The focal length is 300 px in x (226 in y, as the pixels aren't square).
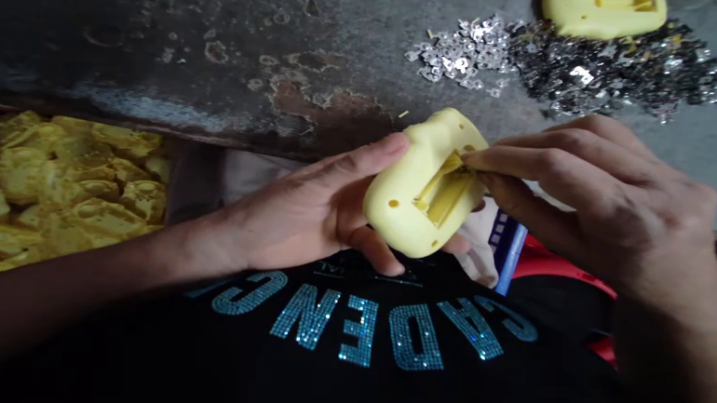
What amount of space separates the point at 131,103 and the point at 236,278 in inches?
6.68

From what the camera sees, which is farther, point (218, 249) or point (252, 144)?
point (252, 144)

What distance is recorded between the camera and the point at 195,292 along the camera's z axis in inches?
6.58

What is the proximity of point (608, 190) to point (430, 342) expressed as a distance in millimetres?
123

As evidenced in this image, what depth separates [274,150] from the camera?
0.709 feet

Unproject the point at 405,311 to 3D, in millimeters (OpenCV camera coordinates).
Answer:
(26, 75, 174)

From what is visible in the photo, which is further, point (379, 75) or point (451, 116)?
point (379, 75)

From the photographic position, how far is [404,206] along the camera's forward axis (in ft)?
0.443

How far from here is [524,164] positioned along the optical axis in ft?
0.394

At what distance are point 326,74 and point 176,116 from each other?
11.2 cm

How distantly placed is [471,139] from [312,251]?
0.129m

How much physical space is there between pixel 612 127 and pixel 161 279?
242 mm

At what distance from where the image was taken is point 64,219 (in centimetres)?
58.8

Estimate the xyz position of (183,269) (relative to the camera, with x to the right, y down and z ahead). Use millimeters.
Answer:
(-91, 45, 173)

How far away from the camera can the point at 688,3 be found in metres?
0.230

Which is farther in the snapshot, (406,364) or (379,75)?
(379,75)

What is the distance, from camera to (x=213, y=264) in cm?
17.4

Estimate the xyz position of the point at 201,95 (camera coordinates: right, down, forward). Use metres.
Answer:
(-0.110, -0.100, 0.204)

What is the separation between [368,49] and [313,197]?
0.166 m

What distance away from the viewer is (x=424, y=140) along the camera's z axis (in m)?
0.147

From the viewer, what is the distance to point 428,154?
0.145 metres
